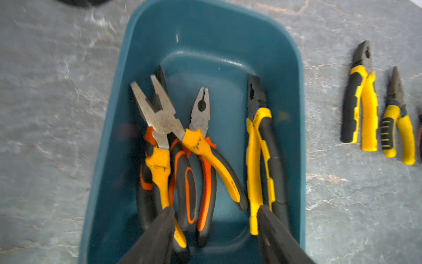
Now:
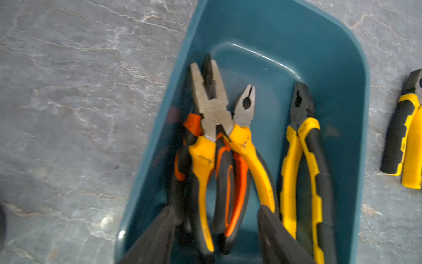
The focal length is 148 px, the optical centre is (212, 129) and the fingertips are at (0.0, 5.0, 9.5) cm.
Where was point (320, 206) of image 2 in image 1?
[273, 187]
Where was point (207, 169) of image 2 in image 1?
[163, 176]
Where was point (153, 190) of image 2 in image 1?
[121, 204]
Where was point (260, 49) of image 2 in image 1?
[210, 52]
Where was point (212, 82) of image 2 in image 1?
[156, 96]
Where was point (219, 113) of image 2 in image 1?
[168, 122]
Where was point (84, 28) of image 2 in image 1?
[32, 64]
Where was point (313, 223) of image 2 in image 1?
[269, 203]
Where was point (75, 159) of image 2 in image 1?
[45, 190]
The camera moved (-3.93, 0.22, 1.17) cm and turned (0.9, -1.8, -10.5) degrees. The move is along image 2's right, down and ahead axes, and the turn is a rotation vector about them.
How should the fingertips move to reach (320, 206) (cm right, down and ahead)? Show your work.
Same point in image 1: (273, 187)
Lens distortion: small
With the camera's turn undone = (273, 187) rotated by (-0.9, 1.8, 10.5) degrees = (267, 201)
Disparity in x = 267 − 320 = -53 px
Pixels from centre = 267 − 212 = 55 px
Depth = (focal length × move right − pixels from centre × move ahead) ÷ disparity = (148 × (-3.93) − 55 × 1.17) ÷ (-53) = (-581.64 − 64.35) ÷ (-53) = -645.99 ÷ (-53) = 12.2 cm
Right of the camera ≈ 8.9 cm
Down from the camera ≈ 5.9 cm
From the fingertips = (right, down, depth) − fingertips = (8.9, 5.9, 12.2) − (0.0, 5.0, 9.5) = (8.9, 0.9, 2.7) cm
Would closing now pinch that exact spot? no
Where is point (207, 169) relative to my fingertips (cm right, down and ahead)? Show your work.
Same point in image 1: (163, 176)
Lens distortion: small
With the camera's turn undone = (163, 176) rotated by (-0.9, 1.8, 10.5) degrees = (160, 169)
Disparity in x = 160 − 207 = -47 px
Pixels from centre = 160 − 212 = -52 px
Depth = (focal length × move right − pixels from centre × move ahead) ÷ disparity = (148 × (-3.93) − (-52) × 1.17) ÷ (-47) = (-581.64 − (-60.84)) ÷ (-47) = -520.8 ÷ (-47) = 11.1 cm
Right of the camera ≈ -0.4 cm
Down from the camera ≈ 2.8 cm
From the fingertips = (right, down, depth) − fingertips = (-0.4, 2.8, 11.1) − (0.0, 5.0, 9.5) = (-0.4, -2.2, 1.6) cm
Would closing now pinch that exact spot? no
